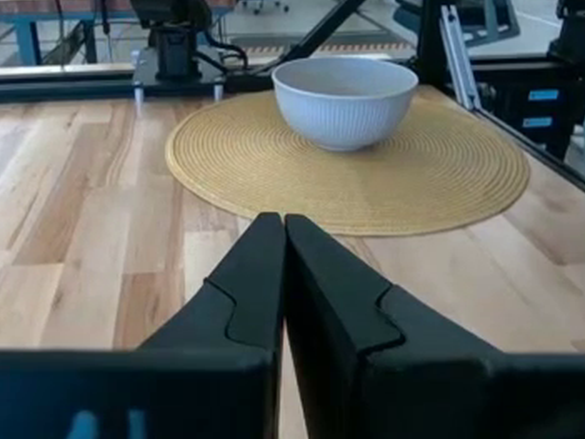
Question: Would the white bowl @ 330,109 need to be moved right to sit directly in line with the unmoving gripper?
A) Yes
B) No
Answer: B

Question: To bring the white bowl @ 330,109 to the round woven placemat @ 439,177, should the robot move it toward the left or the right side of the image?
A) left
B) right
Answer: B

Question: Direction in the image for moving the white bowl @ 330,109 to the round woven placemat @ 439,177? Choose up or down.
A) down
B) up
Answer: A

